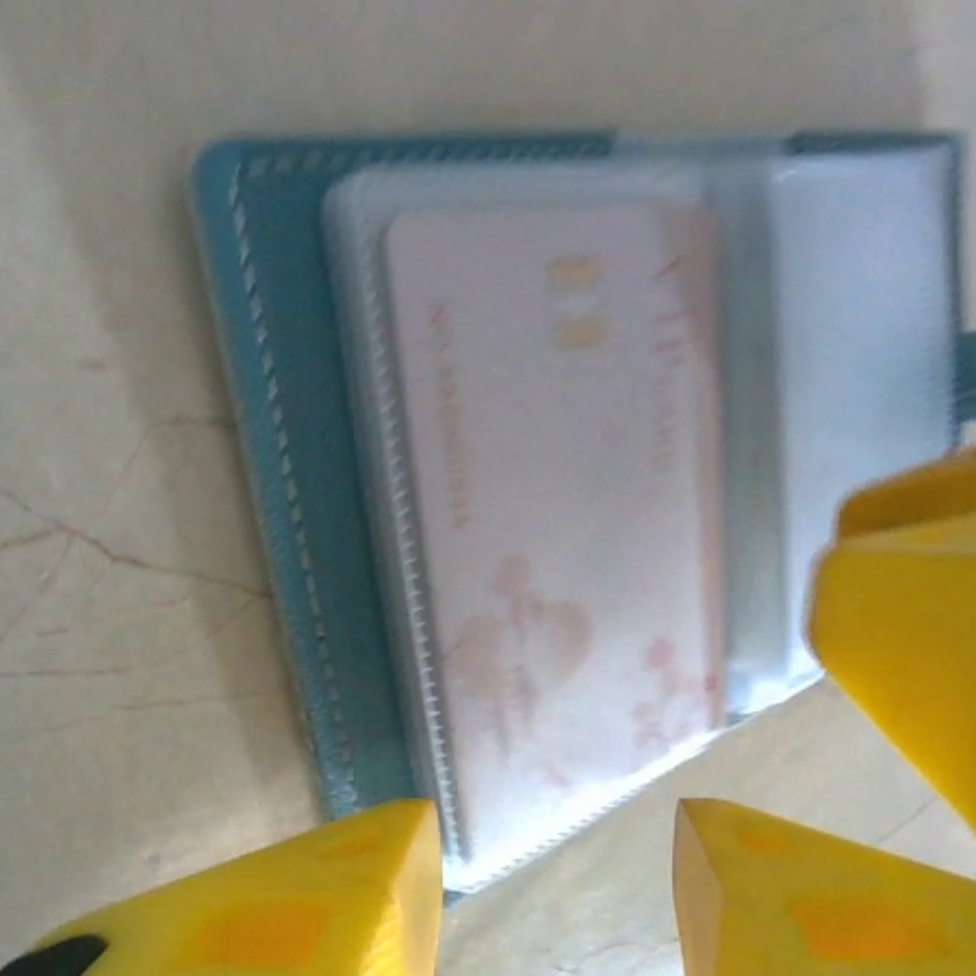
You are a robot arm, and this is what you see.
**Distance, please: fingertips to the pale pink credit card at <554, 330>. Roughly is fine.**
approximately 0.06m

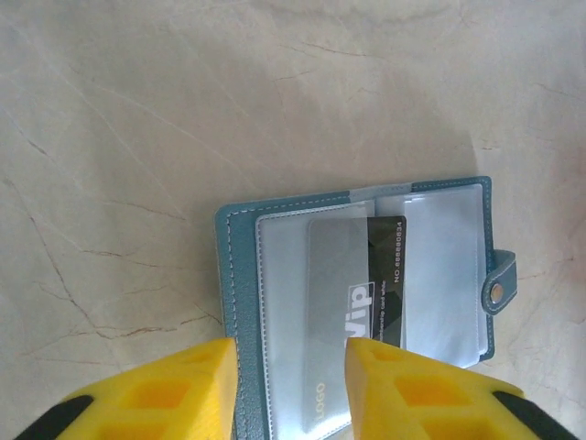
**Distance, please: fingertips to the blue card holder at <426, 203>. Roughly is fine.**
approximately 0.11m

